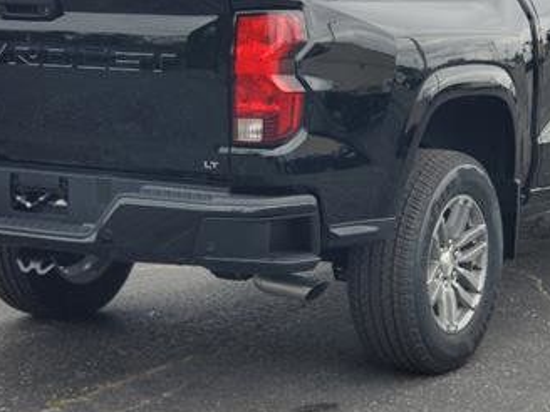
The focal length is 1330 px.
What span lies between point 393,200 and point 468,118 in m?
0.87

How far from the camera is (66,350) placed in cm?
551

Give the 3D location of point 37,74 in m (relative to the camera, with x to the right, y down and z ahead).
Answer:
(-0.80, -0.44, 4.48)

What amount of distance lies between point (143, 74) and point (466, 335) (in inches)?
64.7

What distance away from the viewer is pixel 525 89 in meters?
5.31

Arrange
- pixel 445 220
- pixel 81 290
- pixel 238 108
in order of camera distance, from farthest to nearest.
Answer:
pixel 81 290 → pixel 445 220 → pixel 238 108

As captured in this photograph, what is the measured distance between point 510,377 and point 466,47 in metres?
1.24

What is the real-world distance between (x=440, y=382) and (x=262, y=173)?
1243 millimetres

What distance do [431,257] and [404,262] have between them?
264 millimetres

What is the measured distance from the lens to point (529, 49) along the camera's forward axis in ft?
17.5

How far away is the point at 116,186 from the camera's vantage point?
4.36 meters

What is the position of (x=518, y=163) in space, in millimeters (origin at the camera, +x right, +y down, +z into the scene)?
(984, -172, 5320)

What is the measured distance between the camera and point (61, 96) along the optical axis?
14.6 ft

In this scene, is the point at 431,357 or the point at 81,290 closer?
the point at 431,357

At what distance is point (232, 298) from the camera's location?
6.33 metres

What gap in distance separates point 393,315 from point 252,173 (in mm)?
855

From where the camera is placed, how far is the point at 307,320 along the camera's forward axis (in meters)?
5.89

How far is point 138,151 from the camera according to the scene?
4.34m

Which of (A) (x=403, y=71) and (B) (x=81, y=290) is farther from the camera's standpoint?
(B) (x=81, y=290)

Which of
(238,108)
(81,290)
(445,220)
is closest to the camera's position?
(238,108)

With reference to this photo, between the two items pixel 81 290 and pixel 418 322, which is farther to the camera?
pixel 81 290

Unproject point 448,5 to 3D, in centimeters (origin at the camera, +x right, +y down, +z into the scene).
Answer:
(65, -75, 489)

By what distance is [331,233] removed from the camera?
4368 mm
